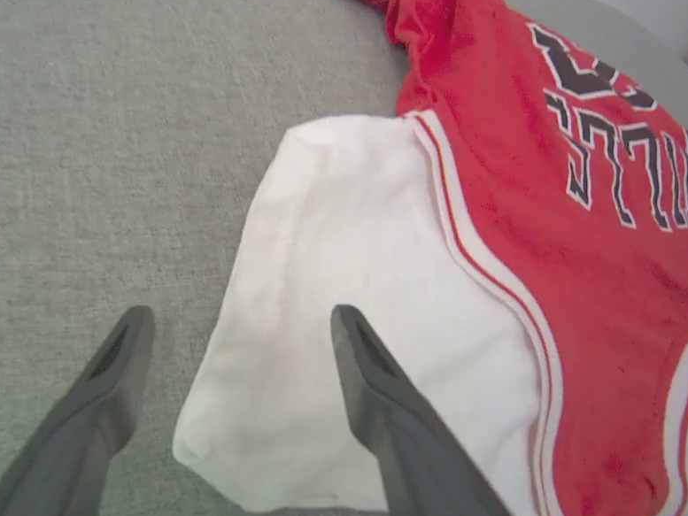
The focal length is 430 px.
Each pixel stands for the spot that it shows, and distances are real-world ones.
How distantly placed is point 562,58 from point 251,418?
10.61 inches

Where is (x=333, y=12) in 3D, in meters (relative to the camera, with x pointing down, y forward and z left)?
(-0.134, 0.246, 0.007)

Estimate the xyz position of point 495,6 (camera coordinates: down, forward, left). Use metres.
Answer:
(-0.126, 0.240, -0.075)

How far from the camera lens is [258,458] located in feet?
0.394

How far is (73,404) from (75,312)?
0.186ft

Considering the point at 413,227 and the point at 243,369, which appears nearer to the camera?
the point at 243,369

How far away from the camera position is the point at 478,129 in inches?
8.45

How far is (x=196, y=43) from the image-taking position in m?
0.185

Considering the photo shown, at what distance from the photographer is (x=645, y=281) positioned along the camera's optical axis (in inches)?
9.22

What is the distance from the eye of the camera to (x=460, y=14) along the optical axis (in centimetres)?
23.0

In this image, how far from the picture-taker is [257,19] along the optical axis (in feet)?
0.700

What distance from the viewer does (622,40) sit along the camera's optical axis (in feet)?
1.439

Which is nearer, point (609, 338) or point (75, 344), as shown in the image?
point (75, 344)

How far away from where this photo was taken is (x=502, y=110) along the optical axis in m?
0.226

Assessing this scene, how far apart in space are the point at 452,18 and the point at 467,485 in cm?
23.2

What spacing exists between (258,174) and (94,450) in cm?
11.9

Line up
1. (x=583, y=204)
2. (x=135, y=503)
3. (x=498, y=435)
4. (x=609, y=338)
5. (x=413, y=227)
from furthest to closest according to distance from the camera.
(x=583, y=204) → (x=609, y=338) → (x=413, y=227) → (x=498, y=435) → (x=135, y=503)

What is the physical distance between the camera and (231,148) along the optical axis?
0.539 feet

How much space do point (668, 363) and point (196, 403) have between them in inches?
8.26

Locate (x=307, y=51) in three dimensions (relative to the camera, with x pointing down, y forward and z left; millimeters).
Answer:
(-99, 215, 18)

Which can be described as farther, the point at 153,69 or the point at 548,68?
the point at 548,68

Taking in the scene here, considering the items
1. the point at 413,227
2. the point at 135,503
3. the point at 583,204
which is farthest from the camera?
the point at 583,204

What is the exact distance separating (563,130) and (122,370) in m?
0.244
